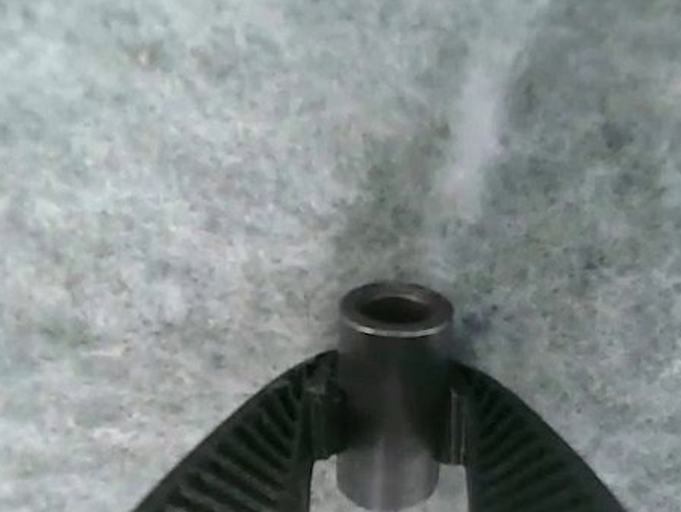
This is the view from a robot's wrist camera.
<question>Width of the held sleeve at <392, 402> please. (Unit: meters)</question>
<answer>0.018 m</answer>
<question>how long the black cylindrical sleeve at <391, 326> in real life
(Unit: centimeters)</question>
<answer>3.9 cm</answer>
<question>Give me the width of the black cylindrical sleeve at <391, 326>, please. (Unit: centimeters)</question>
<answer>1.7 cm</answer>
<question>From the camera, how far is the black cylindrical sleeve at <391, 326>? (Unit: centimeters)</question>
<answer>10.6 cm</answer>
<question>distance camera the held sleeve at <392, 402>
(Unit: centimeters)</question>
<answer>10.9 cm</answer>
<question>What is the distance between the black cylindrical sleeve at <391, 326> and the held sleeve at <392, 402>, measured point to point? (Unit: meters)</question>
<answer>0.013 m</answer>
